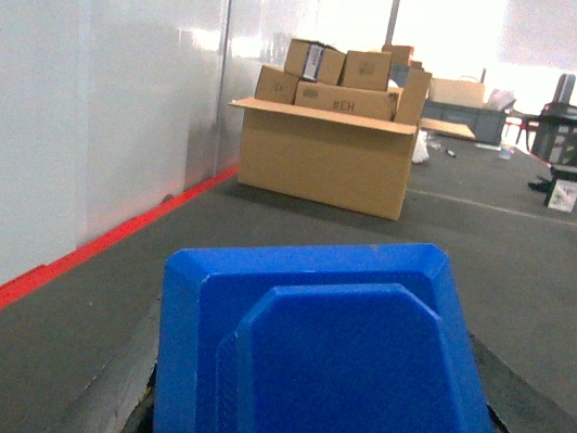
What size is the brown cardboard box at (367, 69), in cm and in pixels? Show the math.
Physical size ≈ 12.0 cm
Edge pixels: (344, 66), (390, 72)
Apparent size = sqrt((390 - 344)^2 + (72 - 66)^2) = 46 px
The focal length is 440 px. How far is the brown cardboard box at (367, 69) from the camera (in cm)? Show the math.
Depth = focal length * physical size / apparent size = 440 * 12.0 / 46 = 114.8 cm
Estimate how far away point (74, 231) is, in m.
0.782
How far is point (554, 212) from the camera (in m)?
1.445
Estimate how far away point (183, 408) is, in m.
0.060
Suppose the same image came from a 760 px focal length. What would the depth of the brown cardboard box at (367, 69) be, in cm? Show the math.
Depth = focal length * physical size / apparent size = 760 * 12.0 / 46 = 198.3 cm
